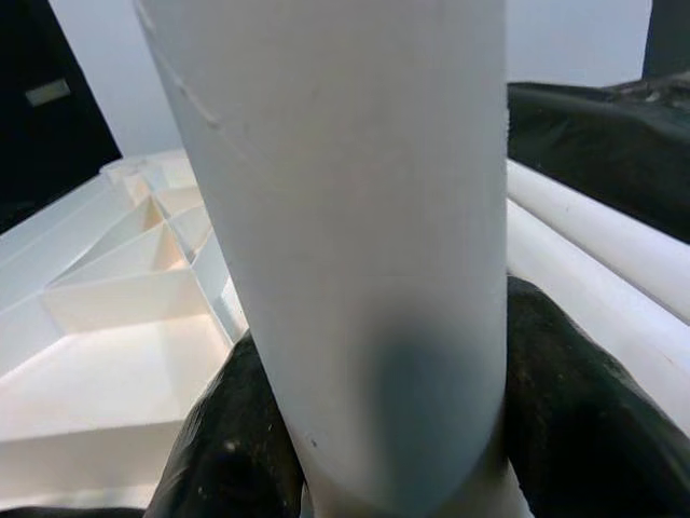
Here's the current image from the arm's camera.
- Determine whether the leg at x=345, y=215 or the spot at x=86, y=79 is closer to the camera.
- the leg at x=345, y=215
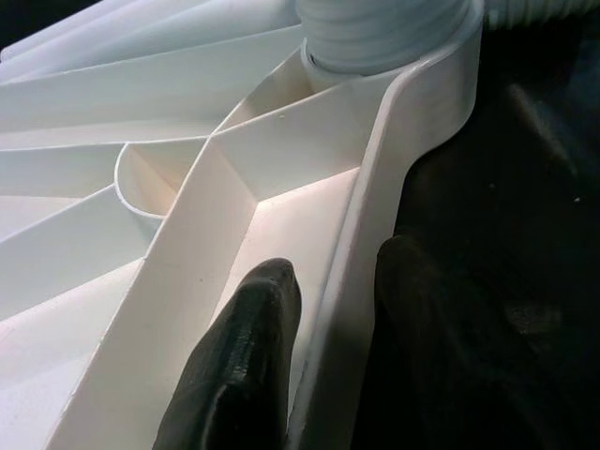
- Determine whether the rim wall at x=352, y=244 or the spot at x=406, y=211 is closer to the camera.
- the rim wall at x=352, y=244
